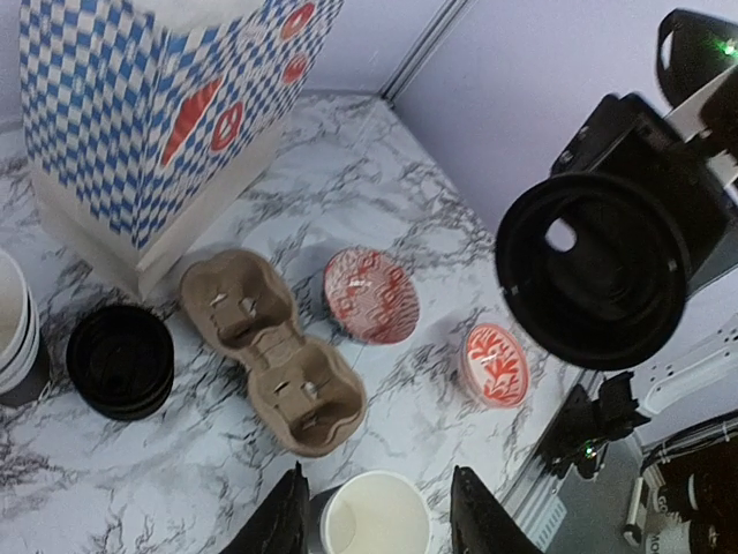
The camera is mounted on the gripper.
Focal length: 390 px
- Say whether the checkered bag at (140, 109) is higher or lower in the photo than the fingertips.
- In the photo, the checkered bag at (140, 109) appears higher than the fingertips.
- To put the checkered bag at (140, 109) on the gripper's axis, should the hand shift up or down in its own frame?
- Go up.
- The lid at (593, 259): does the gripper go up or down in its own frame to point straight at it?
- Shift up.
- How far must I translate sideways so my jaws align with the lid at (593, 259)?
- My estimate is 9.7 centimeters right.
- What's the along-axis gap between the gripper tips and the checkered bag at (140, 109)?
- 13.3 centimeters along the approach axis.
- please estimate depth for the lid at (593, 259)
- About 15.7 centimeters from the camera.
